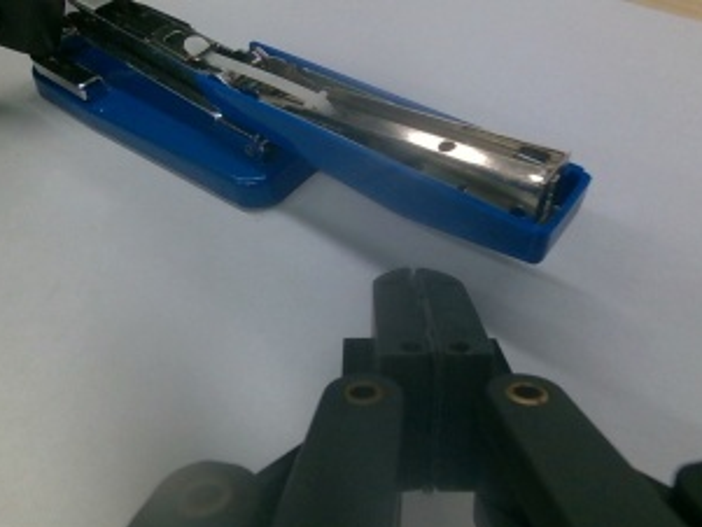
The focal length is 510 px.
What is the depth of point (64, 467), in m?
0.116
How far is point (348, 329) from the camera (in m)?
0.135
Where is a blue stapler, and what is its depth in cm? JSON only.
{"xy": [246, 117], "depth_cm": 15.3}
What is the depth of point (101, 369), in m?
0.131
